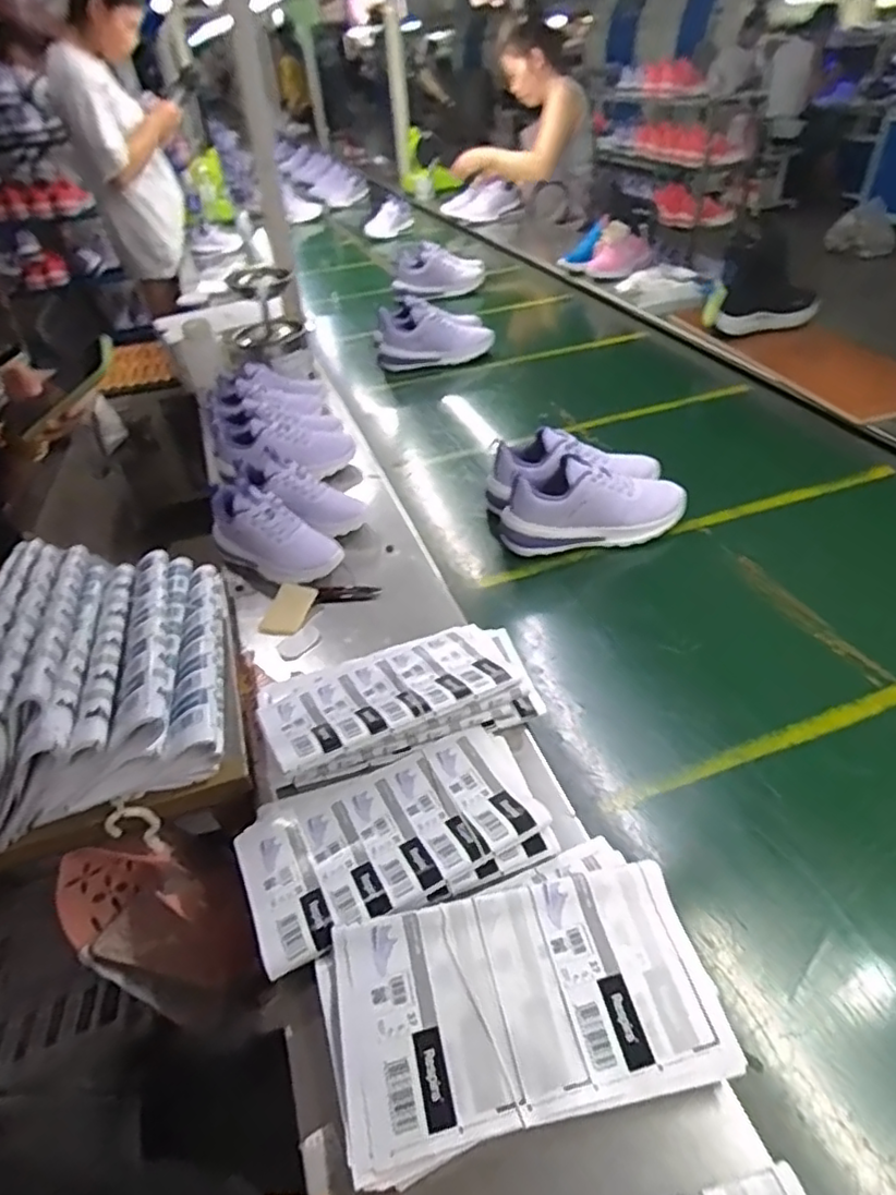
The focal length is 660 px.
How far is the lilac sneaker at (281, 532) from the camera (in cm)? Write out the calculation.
Opposite edges: (212, 496), (323, 579)
Physical size across the view ≈ 18.1 cm
Apparent size = sqrt((323 - 212)^2 + (579 - 496)^2) = 139 px
Distance = focal length * physical size / apparent size = 660 * 18.1 / 139 = 85.9 cm
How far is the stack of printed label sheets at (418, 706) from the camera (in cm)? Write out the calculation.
Opposite edges: (265, 745), (523, 664)
Physical size across the view ≈ 26.9 cm
Apparent size = sqrt((523 - 265)^2 + (745 - 664)^2) = 270 px
Distance = focal length * physical size / apparent size = 660 * 26.9 / 270 = 65.8 cm
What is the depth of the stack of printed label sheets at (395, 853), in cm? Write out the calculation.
Opposite edges: (248, 905), (526, 780)
Physical size across the view ≈ 25.6 cm
Apparent size = sqrt((526 - 248)^2 + (905 - 780)^2) = 305 px
Distance = focal length * physical size / apparent size = 660 * 25.6 / 305 = 55.4 cm
